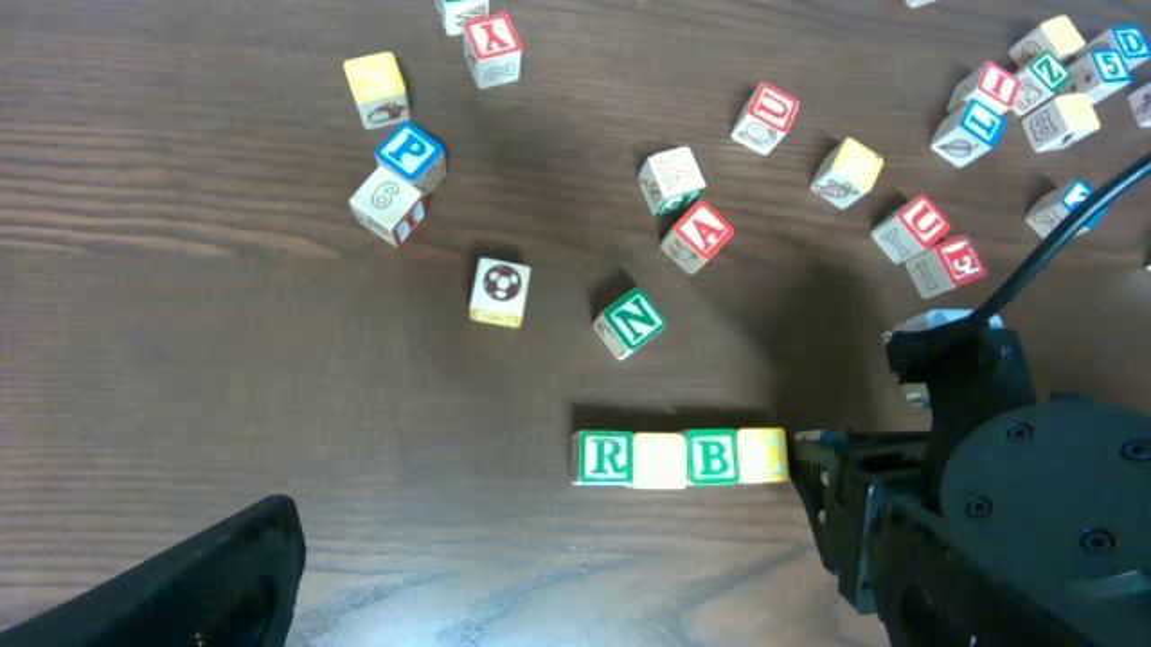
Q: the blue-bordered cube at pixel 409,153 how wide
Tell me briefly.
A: Probably around 3.7 cm.
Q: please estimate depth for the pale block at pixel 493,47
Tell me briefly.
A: Depth: 36.6 cm.
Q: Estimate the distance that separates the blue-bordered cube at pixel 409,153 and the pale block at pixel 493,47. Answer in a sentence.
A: My estimate is 9.1 cm.
